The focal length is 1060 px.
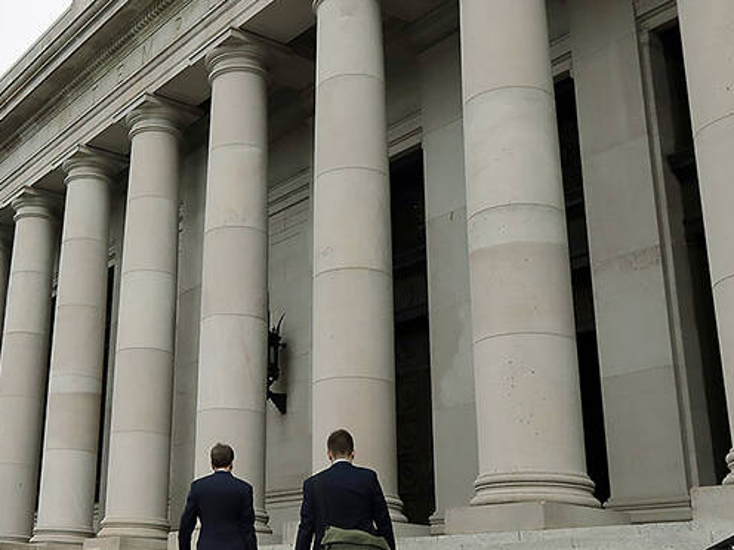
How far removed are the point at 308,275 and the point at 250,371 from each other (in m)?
5.10

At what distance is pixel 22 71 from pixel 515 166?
16.8 metres

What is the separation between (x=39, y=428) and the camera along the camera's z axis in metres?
27.5

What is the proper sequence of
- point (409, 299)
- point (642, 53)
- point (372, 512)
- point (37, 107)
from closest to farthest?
point (372, 512) < point (642, 53) < point (409, 299) < point (37, 107)

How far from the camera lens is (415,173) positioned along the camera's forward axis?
23.3m

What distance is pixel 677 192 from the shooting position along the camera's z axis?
696 inches

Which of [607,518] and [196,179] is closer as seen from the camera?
[607,518]

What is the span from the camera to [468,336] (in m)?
19.3

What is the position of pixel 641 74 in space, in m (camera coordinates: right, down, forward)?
(4.39, -3.28, 18.31)

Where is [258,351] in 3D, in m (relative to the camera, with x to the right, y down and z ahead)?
(-1.97, 1.35, 18.69)

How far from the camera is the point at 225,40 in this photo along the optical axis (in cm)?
2079

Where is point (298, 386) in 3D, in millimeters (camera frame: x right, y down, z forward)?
(-1535, 2400, 22766)

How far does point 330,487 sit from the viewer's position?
836 centimetres

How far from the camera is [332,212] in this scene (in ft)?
55.4

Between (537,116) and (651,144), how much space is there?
3653 mm

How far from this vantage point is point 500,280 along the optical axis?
14.2m

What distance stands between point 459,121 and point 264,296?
5.24 metres

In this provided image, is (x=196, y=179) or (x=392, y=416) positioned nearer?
(x=392, y=416)

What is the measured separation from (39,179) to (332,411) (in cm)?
1444

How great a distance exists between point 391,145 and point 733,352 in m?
11.5

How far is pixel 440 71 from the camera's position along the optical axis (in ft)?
71.7

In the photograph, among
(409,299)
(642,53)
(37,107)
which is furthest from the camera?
(37,107)

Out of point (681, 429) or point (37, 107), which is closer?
point (681, 429)
